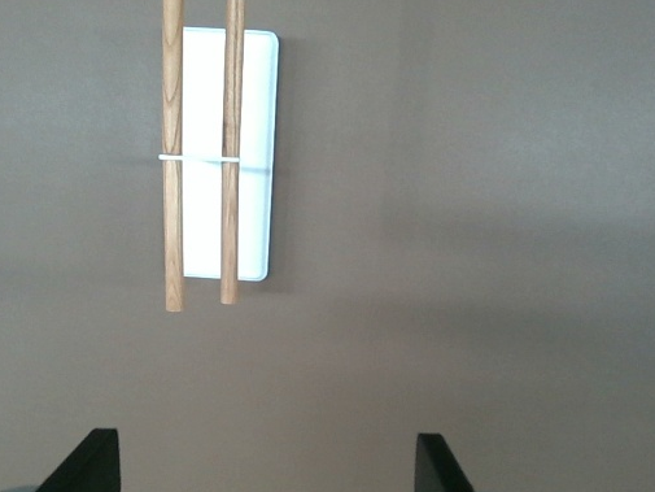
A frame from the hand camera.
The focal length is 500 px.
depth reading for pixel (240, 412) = 54.4 cm.
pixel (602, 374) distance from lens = 54.8 cm.
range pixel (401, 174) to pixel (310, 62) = 13.9 cm.
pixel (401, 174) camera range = 50.9 cm.
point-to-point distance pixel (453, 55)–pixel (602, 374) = 36.9 cm.
